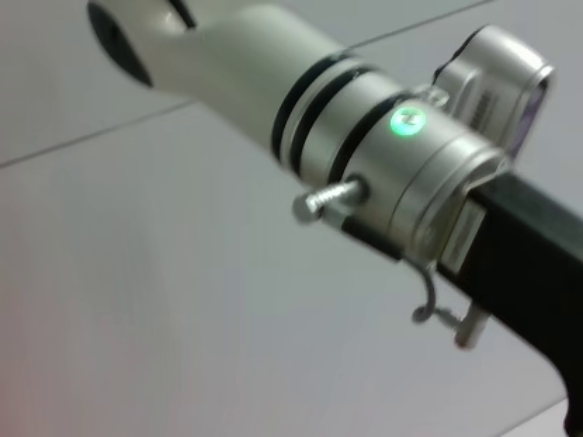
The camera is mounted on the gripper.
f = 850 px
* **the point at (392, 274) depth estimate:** 684 mm
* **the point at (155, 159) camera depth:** 580 mm
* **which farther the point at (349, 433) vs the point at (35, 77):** the point at (349, 433)
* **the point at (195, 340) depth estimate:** 626 mm
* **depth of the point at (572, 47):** 719 mm
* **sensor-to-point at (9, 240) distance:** 553 mm
